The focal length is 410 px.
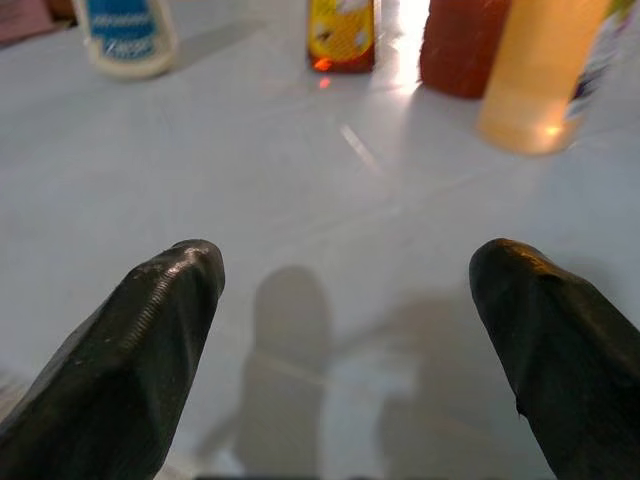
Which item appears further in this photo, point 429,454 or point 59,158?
point 59,158

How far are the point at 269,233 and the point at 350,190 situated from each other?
49mm

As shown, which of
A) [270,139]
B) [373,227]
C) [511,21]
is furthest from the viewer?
[270,139]

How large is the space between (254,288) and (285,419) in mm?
51

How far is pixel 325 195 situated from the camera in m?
0.201

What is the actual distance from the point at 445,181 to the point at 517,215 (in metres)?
0.039

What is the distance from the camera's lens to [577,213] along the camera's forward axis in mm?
194

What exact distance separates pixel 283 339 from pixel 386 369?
3.5 cm

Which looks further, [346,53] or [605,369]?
[346,53]

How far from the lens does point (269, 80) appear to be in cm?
31.4

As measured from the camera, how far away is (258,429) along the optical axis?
0.392 feet

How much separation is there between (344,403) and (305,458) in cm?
1.9

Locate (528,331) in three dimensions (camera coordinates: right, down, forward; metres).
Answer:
(0.039, 0.017, 0.079)

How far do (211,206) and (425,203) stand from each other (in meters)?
0.101

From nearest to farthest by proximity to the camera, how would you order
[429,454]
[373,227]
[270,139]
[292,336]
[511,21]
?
[429,454], [292,336], [373,227], [511,21], [270,139]

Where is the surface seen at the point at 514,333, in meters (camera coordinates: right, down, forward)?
(0.039, 0.019, 0.084)

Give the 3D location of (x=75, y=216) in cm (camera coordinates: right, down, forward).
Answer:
(-11.2, -1.1, 18.9)

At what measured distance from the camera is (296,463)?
0.113 metres

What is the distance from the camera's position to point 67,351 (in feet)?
0.204

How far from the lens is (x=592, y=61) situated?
19.5 cm

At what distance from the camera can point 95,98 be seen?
11.31 inches

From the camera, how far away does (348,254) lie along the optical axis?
17.0 cm

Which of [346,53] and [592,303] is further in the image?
[346,53]
